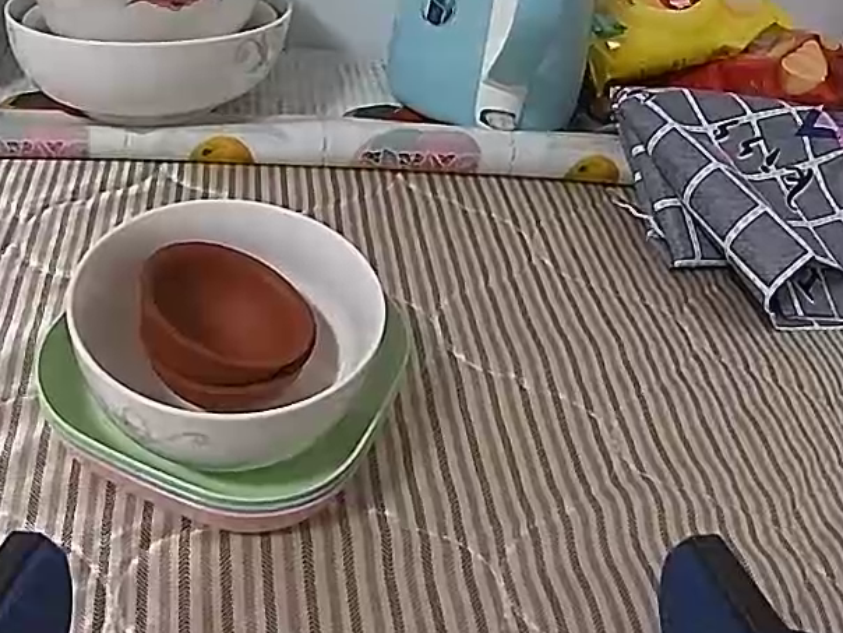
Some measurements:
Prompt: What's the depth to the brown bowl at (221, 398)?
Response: 31.7 cm

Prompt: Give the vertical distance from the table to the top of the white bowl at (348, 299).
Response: 7.3 cm

